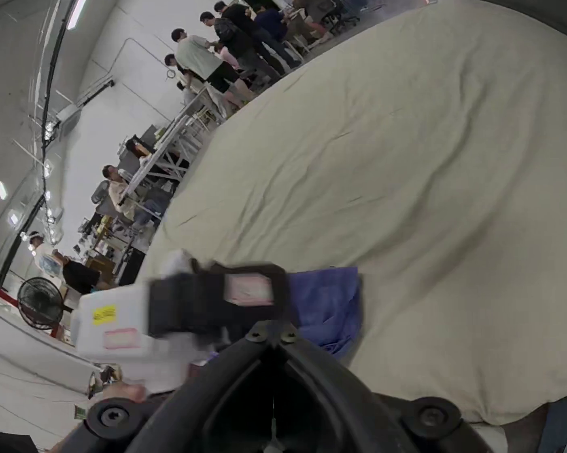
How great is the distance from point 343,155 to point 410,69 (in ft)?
1.16

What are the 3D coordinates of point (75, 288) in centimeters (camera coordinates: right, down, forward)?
(-284.5, 88.4, 222.2)

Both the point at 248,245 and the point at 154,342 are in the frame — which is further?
the point at 248,245

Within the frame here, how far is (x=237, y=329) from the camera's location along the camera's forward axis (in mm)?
143

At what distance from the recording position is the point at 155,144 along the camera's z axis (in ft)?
8.06

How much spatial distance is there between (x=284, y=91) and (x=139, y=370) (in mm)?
1188

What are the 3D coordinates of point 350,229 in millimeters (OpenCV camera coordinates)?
(111, 6, 374)

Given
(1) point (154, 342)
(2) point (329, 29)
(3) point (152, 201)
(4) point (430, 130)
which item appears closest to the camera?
(1) point (154, 342)

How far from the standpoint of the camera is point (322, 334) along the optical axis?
0.28 meters

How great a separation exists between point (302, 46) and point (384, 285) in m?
4.43

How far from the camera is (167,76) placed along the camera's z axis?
20.394ft

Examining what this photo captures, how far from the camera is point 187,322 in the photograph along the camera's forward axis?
13.8cm

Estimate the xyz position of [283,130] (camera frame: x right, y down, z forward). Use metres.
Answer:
(0.004, -0.333, 0.753)

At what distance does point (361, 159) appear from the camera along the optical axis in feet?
1.43

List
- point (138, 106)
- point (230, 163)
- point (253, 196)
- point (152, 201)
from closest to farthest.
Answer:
point (253, 196)
point (230, 163)
point (152, 201)
point (138, 106)

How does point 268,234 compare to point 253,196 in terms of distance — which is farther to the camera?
point 253,196

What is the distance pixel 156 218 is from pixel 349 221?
2.90 metres

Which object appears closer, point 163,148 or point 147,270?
point 147,270

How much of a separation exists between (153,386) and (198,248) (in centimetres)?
59.7

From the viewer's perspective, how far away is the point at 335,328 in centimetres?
27.7

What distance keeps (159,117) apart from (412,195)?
390.33 inches

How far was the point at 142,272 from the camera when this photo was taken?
99.4cm

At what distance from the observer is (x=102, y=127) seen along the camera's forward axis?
22.146 ft
